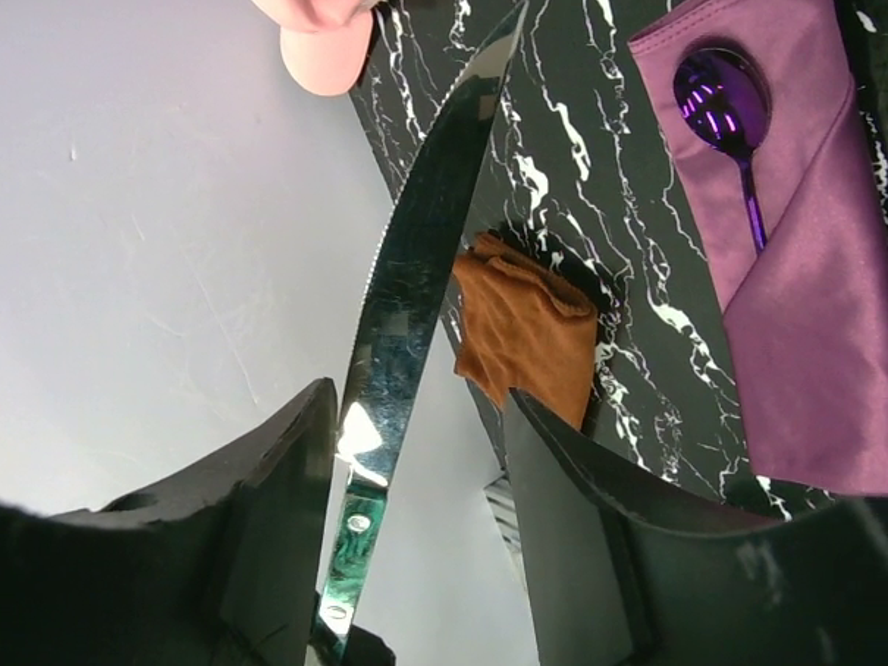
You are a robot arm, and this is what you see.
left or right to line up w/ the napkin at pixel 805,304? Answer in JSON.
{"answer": "right"}
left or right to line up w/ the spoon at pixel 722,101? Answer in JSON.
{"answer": "right"}
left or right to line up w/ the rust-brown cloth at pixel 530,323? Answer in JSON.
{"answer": "right"}
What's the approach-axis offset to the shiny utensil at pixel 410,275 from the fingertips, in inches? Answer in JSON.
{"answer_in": 0.5}
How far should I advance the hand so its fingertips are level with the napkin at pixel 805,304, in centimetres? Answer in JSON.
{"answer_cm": 9.9}
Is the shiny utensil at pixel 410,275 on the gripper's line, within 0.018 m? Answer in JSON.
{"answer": false}
